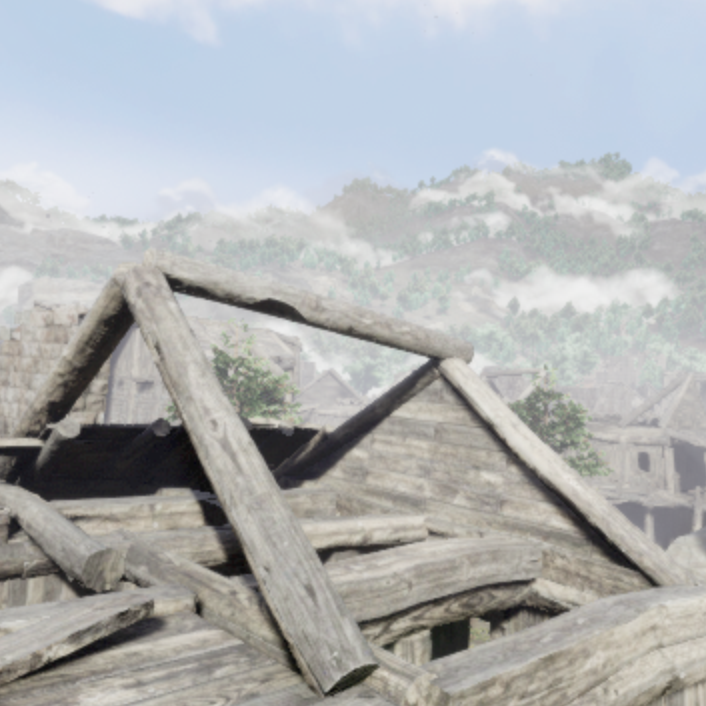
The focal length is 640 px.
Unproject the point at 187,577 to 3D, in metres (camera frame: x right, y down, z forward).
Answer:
(-1.46, 2.07, 6.14)

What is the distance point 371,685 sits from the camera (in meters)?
4.03

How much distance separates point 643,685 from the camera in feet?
16.6

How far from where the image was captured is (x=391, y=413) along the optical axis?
11.0m

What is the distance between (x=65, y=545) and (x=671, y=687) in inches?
245

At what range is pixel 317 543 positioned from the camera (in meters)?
8.48

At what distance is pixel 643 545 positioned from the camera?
6.95 m

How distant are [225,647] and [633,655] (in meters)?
3.36

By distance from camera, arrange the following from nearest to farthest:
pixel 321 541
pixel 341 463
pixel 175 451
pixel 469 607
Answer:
pixel 469 607 < pixel 321 541 < pixel 175 451 < pixel 341 463

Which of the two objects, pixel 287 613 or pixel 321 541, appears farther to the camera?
pixel 321 541

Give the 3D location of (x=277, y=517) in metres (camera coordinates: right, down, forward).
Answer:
(-0.52, 1.22, 4.81)

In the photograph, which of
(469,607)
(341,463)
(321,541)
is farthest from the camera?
(341,463)

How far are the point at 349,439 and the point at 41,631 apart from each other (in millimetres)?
7435

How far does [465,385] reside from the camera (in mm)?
9615

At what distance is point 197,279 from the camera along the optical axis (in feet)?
25.9

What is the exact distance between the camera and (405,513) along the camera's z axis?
10170mm

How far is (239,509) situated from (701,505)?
88.9 feet

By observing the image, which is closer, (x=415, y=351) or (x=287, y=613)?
(x=287, y=613)

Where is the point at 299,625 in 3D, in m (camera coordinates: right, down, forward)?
(-0.32, 1.77, 4.20)

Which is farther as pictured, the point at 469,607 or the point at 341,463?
the point at 341,463

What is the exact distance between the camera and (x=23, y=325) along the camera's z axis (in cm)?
1369

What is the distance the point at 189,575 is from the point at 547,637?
10.8ft

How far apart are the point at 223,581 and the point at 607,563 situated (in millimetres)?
4440
